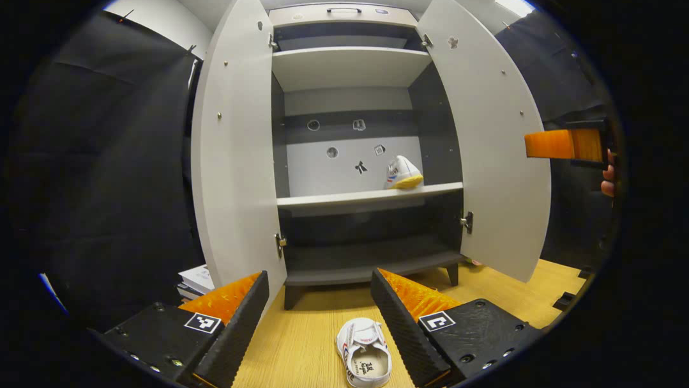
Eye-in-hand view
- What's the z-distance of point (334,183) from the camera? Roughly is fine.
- 0.68 meters
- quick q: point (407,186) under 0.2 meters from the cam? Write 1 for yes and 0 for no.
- 0
